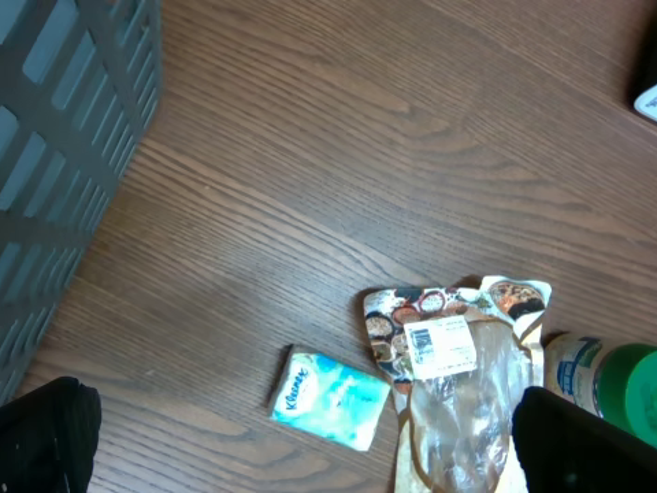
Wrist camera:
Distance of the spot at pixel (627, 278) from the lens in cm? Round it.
Roughly 41 cm.
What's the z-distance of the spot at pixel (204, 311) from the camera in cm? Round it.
Its depth is about 32 cm.
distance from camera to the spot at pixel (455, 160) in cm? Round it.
Roughly 38 cm from the viewpoint.
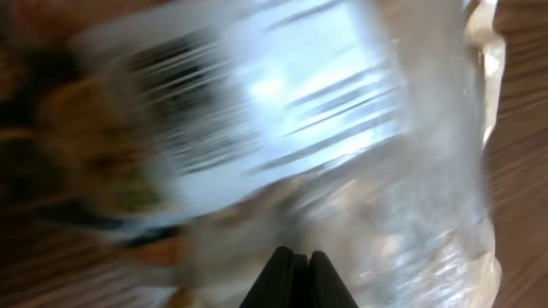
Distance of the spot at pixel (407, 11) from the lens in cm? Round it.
Roughly 12 cm.
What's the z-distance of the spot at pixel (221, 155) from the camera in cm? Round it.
Its depth is about 11 cm.
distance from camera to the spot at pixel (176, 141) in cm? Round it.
Roughly 10 cm from the viewpoint.
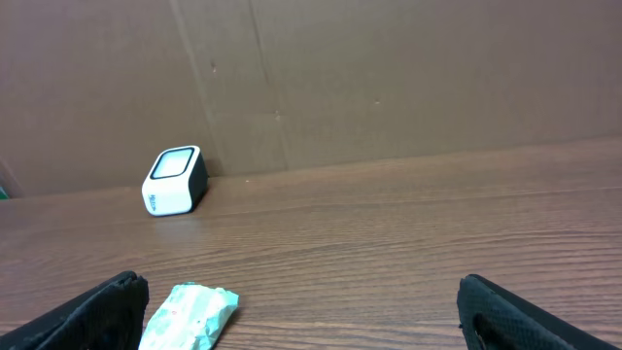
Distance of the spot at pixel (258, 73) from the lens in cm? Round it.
Roughly 59 cm.
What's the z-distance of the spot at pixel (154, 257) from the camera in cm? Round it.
Its depth is about 46 cm.
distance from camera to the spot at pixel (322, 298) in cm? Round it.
Roughly 33 cm from the viewpoint.
